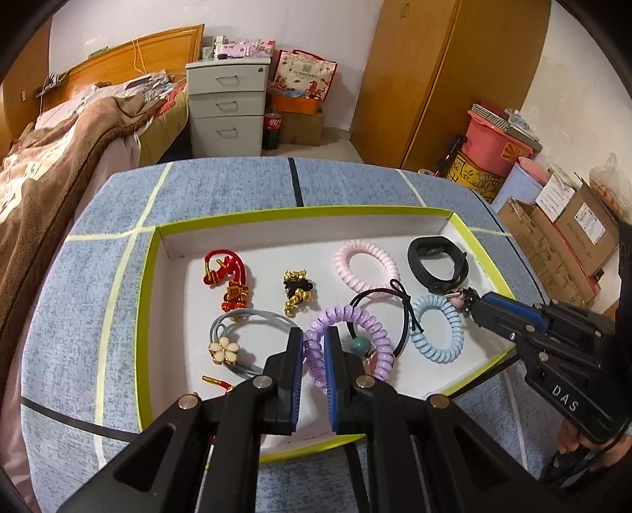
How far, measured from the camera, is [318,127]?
132.4 centimetres

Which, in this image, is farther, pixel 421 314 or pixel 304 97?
pixel 304 97

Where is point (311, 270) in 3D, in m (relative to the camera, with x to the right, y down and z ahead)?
(-0.001, -0.001, 0.183)

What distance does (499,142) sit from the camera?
0.64 m

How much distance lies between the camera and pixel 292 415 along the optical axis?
6.5 centimetres

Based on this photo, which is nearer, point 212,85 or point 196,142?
point 212,85

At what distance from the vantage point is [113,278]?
0.478ft

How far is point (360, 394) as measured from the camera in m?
0.07

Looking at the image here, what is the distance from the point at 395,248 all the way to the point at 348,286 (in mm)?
69

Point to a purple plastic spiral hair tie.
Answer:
[347, 335]

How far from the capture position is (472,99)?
2.144ft

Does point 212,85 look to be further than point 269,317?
Yes

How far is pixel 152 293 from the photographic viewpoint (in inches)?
5.05

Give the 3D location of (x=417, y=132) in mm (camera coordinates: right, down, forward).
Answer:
(439, -581, 824)

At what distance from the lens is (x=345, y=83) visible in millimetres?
1257

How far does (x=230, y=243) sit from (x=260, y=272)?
0.110ft

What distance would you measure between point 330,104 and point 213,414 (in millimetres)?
1783

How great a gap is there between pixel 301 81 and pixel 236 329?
1493mm
